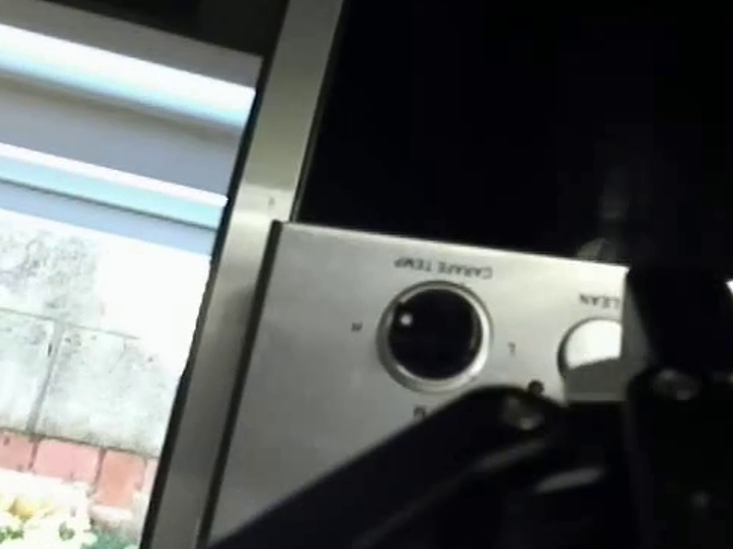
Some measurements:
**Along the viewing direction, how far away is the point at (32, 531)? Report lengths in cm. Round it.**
around 57 centimetres

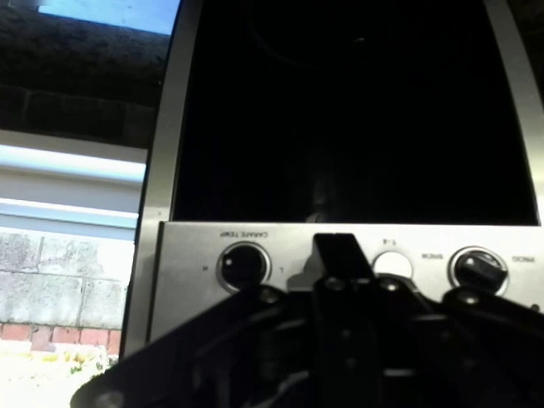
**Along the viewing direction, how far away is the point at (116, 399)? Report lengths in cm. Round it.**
around 8 centimetres

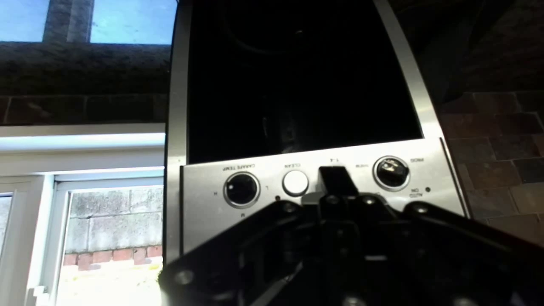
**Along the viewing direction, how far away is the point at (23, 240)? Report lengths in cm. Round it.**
around 44 centimetres

